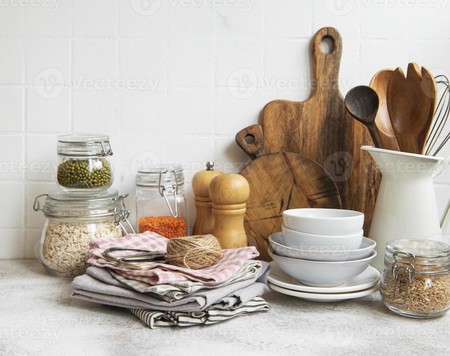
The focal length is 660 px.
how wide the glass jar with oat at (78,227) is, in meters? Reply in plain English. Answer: Edge to edge, the glass jar with oat at (78,227) spans 0.157 meters.
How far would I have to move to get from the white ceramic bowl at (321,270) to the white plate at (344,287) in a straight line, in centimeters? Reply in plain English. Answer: In the real scene, the white ceramic bowl at (321,270) and the white plate at (344,287) are separated by 5.2 centimeters, point to point.
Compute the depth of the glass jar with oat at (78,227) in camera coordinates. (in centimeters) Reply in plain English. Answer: The glass jar with oat at (78,227) sits 123.8 centimeters from the camera.
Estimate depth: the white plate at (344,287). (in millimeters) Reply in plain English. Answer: Looking through the camera, the white plate at (344,287) is about 1089 millimeters away.
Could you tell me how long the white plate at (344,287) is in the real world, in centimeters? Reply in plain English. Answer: The length of the white plate at (344,287) is about 19.0 centimeters.
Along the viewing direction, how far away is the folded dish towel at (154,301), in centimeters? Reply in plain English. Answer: From where the picture was taken, the folded dish towel at (154,301) is about 103.1 centimeters away.
